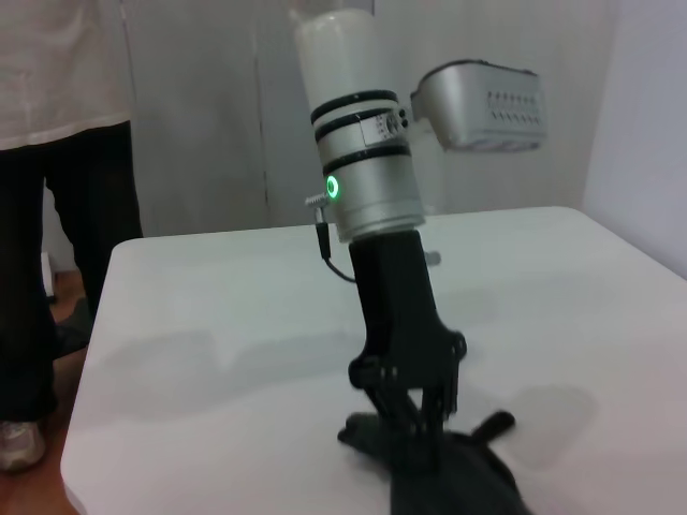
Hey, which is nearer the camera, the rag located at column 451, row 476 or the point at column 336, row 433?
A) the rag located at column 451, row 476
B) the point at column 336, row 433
A
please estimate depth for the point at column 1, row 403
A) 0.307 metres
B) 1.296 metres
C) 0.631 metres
B
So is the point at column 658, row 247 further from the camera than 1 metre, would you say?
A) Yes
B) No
B
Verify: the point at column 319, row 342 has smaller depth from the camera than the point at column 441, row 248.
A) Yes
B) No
A
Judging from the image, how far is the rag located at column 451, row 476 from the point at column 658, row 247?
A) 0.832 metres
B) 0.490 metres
B
